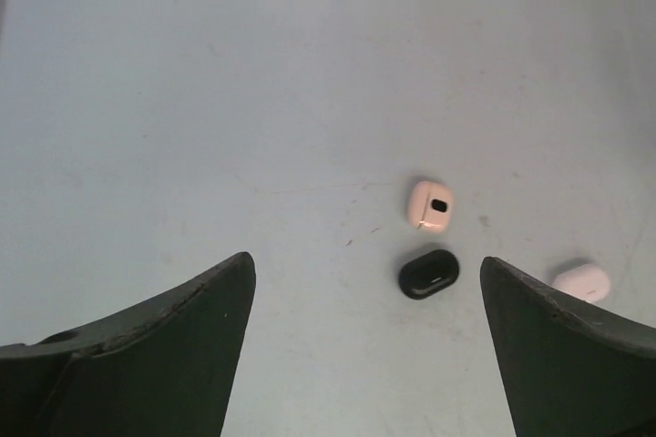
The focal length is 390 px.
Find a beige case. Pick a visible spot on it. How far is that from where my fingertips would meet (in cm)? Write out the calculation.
Where the fingertips would meet: pixel (364, 266), depth: about 14.9 cm
Beige case: pixel (431, 202), depth: about 40.6 cm
Forward = object depth - fingertip depth = 40.6 - 14.9 = 25.7 cm
Right of the fingertips: about 6.5 cm
Down from the fingertips: about -3.5 cm
Distance = sqrt(forward^2 + right^2 + down^2) = sqrt(25.7^2 + 6.5^2 + (-3.5)^2) = 26.7 cm
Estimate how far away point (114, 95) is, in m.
0.405
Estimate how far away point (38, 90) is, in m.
0.394
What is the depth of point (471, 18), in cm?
50.1
